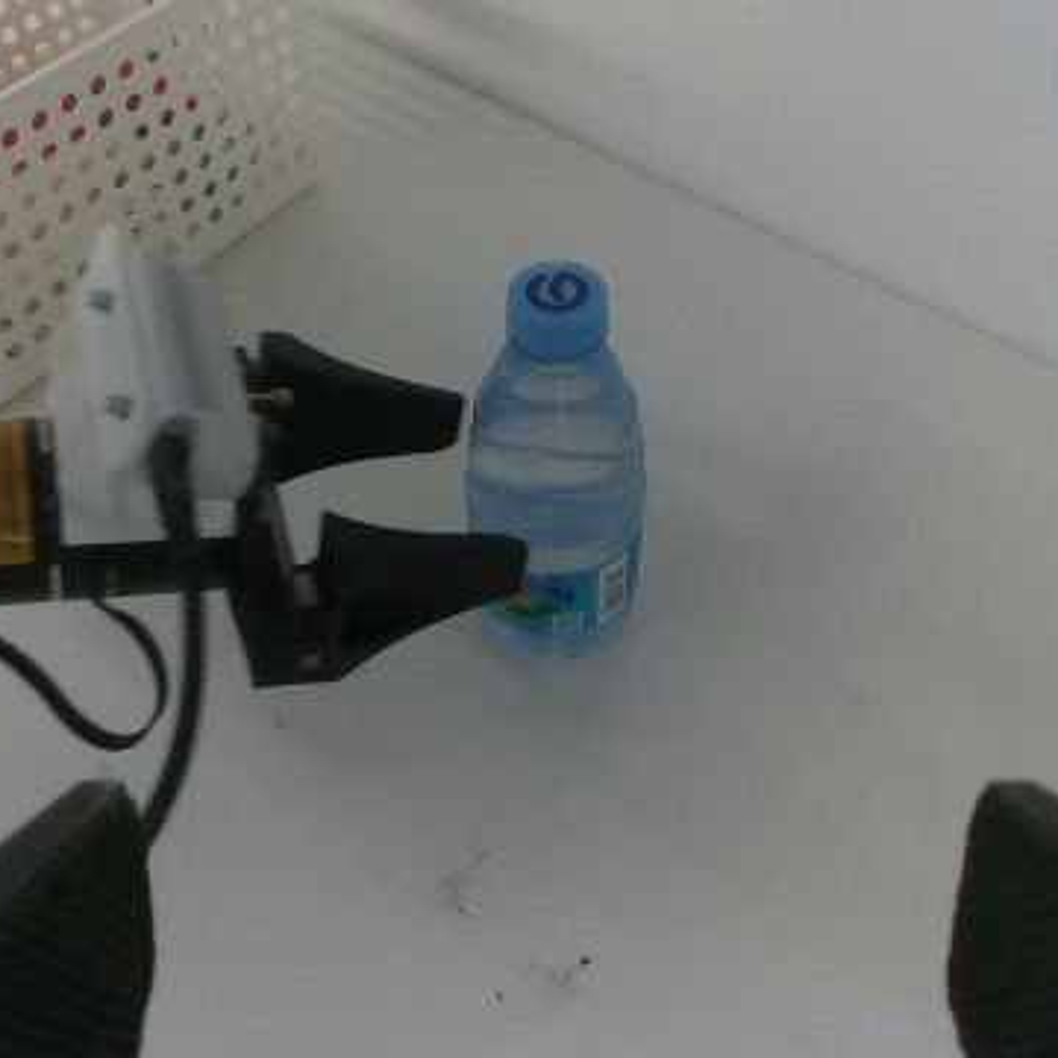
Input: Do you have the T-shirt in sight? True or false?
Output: false
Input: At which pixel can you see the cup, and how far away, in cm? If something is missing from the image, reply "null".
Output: null
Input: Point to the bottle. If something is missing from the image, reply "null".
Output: [556, 471]
